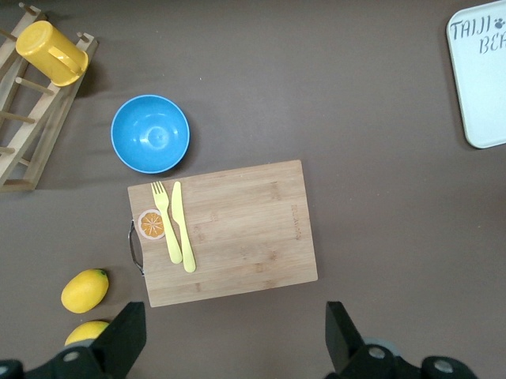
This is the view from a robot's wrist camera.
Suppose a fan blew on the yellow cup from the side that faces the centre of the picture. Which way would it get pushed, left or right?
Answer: left
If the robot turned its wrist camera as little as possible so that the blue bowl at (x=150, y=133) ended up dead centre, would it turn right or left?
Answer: left
